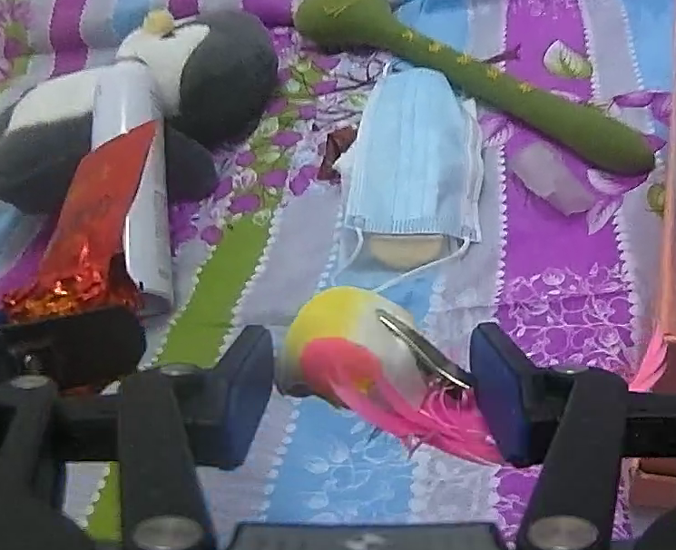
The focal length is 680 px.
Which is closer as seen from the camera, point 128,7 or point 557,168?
point 557,168

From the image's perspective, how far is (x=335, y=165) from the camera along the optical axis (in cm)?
49.3

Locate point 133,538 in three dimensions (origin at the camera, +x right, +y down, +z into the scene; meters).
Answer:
(-0.022, 0.028, 0.066)

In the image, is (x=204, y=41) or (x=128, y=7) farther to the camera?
(x=128, y=7)

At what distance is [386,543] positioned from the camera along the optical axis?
65 mm

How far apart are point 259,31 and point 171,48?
3.45 inches

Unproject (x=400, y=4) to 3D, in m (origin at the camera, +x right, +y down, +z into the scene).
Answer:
(0.067, -0.290, 0.685)

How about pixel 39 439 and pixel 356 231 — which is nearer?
pixel 39 439

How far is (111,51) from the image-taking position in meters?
0.85

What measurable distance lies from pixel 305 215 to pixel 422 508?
0.26m

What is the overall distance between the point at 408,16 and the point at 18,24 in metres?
0.62

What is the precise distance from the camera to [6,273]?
549 mm

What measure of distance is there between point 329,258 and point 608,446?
0.38 m

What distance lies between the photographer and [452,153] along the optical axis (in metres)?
0.47

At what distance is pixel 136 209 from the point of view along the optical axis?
1.531 ft

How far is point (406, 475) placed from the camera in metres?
0.33

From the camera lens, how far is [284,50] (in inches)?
28.01
